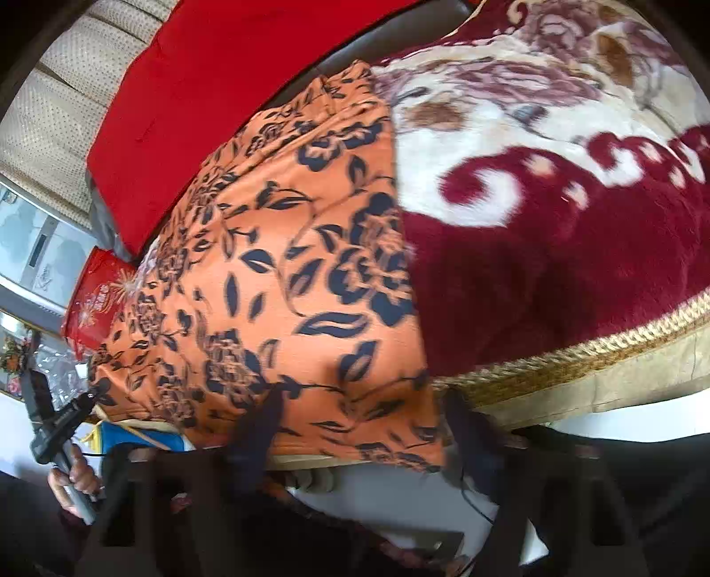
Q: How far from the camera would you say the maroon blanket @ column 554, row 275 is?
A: 105 millimetres
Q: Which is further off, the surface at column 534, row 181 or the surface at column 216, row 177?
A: the surface at column 216, row 177
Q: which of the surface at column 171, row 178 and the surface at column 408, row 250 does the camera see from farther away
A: the surface at column 171, row 178
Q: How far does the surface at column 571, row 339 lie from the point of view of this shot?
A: 106 millimetres
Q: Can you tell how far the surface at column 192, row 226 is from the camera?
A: 245 millimetres
